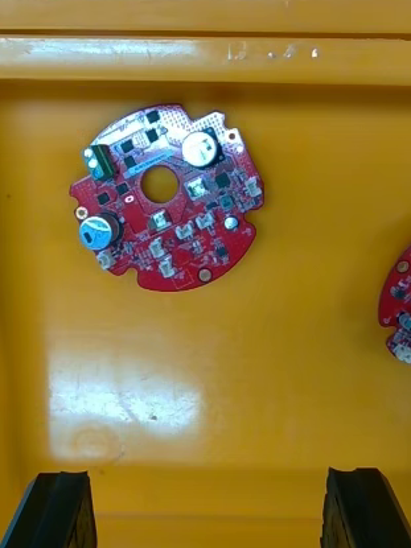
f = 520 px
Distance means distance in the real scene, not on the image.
> distance from the spot at (192, 329) to the spot at (85, 103)?
13.2 cm
> Between the spot at (320, 417) and the spot at (85, 103), what's closest to the camera?
The spot at (85, 103)
> I'm checking: the spot at (140, 13) further than 7.7 cm from the camera? Reply YES or NO.
YES
